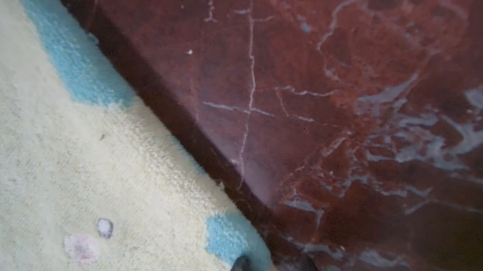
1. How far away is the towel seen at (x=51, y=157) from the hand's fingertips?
About 10.5 cm straight-line.
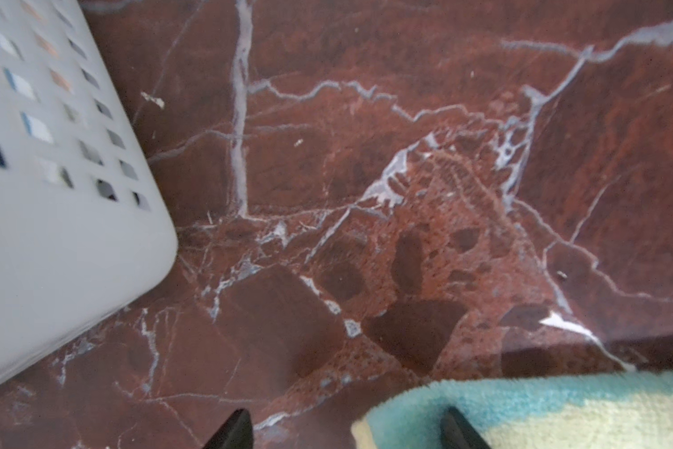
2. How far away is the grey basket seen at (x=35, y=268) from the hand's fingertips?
About 8.5 cm straight-line.
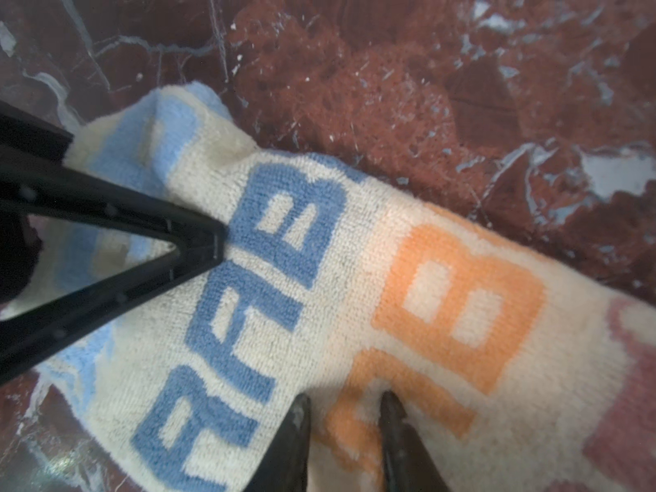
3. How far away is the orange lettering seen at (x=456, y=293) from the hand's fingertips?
About 5.3 cm straight-line.
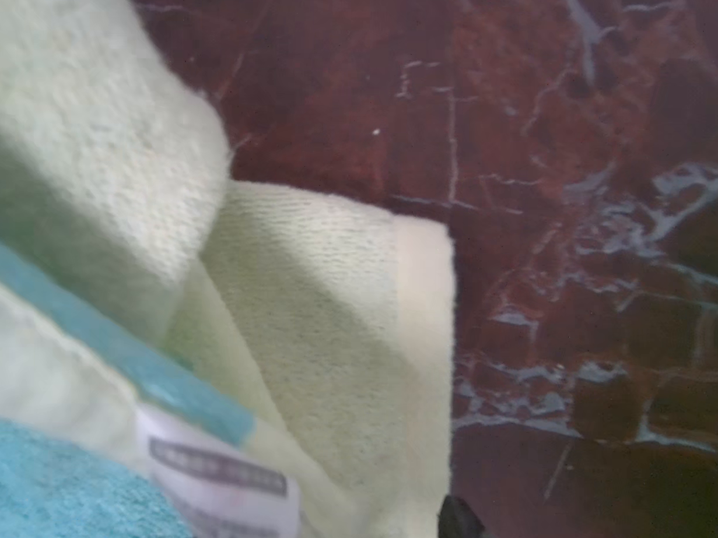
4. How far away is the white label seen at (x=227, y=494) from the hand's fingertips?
About 3.3 cm straight-line.
